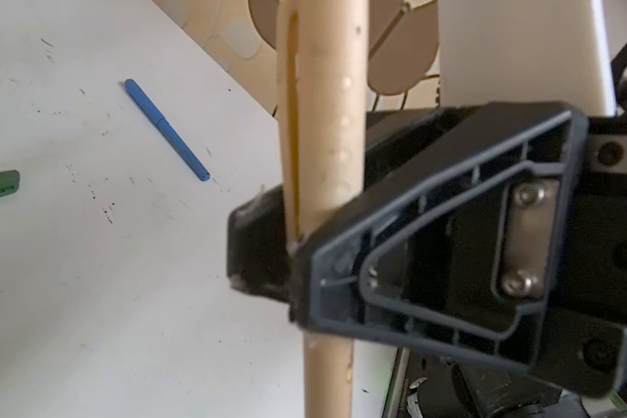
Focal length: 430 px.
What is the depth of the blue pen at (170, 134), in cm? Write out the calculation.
Physical size: about 14.0 cm
Edges: (126, 80), (207, 180)
Size in pixels = sqrt((207 - 126)^2 + (180 - 80)^2) = 129 px
Distance = focal length * physical size / size in pixels = 430 * 14.0 / 129 = 46.7 cm
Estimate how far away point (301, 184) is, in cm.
8.5
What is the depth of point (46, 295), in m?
0.315
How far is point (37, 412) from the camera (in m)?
0.273
